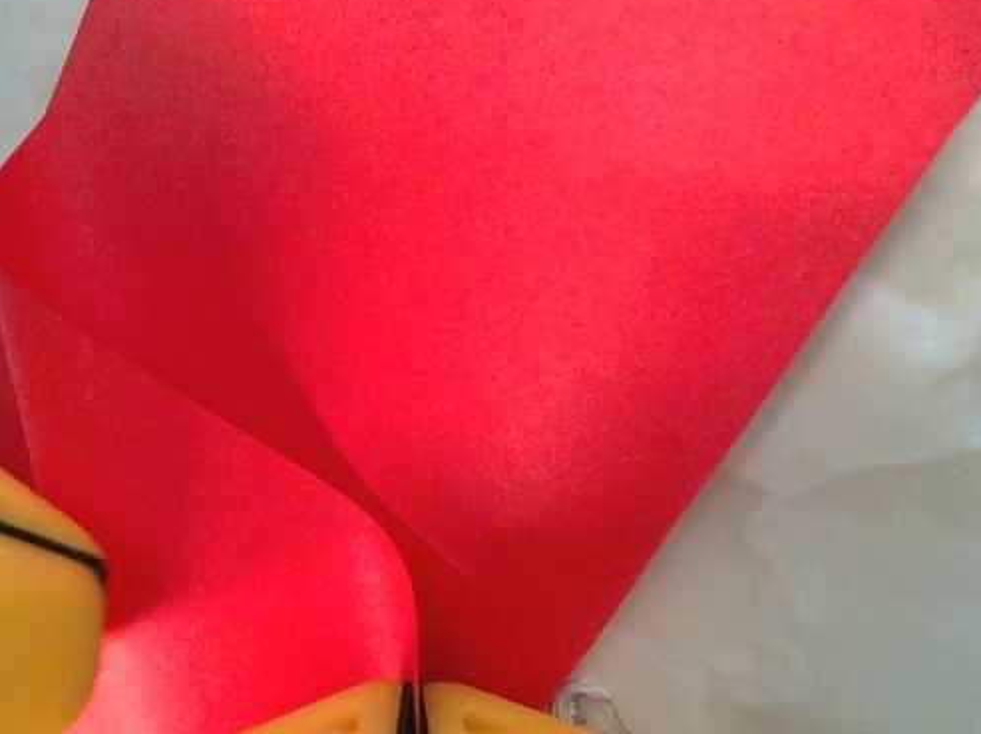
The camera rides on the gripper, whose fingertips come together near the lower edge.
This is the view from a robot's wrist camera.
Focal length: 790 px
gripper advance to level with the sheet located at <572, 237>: 1.1 centimeters.
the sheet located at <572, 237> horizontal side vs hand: Right.
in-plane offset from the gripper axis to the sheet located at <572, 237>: Right: 1.6 centimeters; up: 5.5 centimeters.
